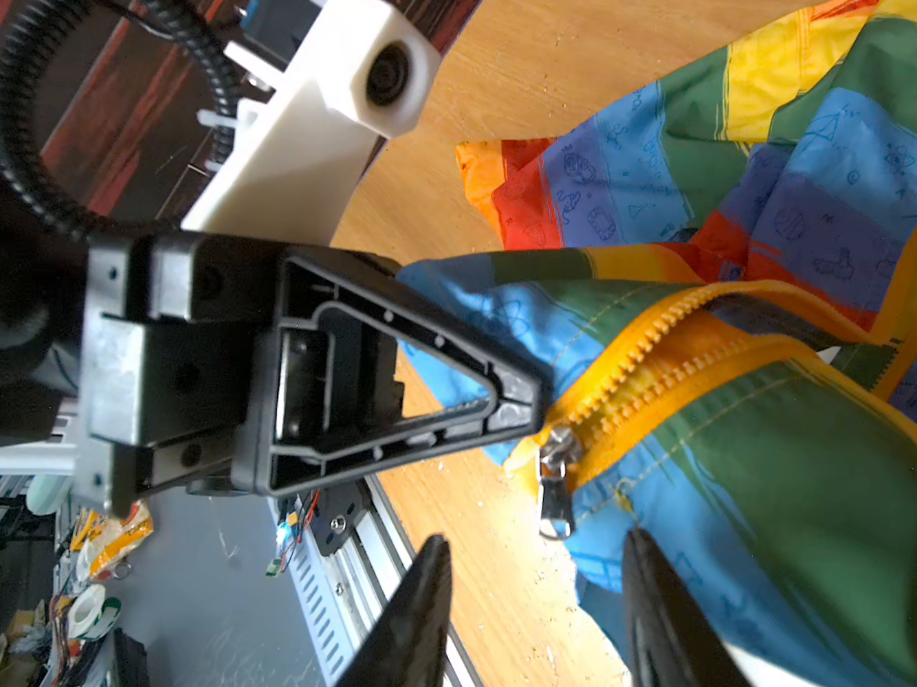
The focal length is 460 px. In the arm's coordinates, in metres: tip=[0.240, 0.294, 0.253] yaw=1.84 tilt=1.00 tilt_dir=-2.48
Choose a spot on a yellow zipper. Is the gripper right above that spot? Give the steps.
Yellow zipper: at (642, 357)
Where the gripper would land: (586, 547)
Error right in the image ≈ 0.021 m
Error up in the image ≈ 0.043 m
Image right, in the arm's axes = (cos(yaw), sin(yaw)) = (cos(1.84), sin(1.84)) = (-0.266, 0.964)
Image up, in the arm's axes = (-sin(yaw), cos(yaw)) = (-0.964, -0.266)
Move = error right × image right + error up × image up = 0.021 × (-0.266, 0.964) + 0.043 × (-0.964, -0.266) = (-0.047, 0.009) m
New position = tip + move = (0.240, 0.294) + (-0.047, 0.009) = (0.193, 0.303) m
Distance to move = √((-0.047)² + 0.009²) = 0.048 m
Lined up (within 0.02 m)? 0.048 ≥ 0.02, so no
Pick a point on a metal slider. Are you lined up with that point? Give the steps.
Metal slider: at (558, 447)
Where the gripper would land: (586, 547)
Error right in the image ≈ -0.002 m
Error up in the image ≈ 0.022 m
Image right, in the arm's axes = (cos(yaw), sin(yaw)) = (cos(1.84), sin(1.84)) = (-0.266, 0.964)
Image up, in the arm's axes = (-sin(yaw), cos(yaw)) = (-0.964, -0.266)
Move = error right × image right + error up × image up = -0.002 × (-0.266, 0.964) + 0.022 × (-0.964, -0.266) = (-0.021, -0.008) m
New position = tip + move = (0.240, 0.294) + (-0.021, -0.008) = (0.219, 0.286) m
Distance to move = √((-0.021)² + (-0.008)²) = 0.022 m
Lined up (within 0.02 m)? 0.022 ≥ 0.02, so no
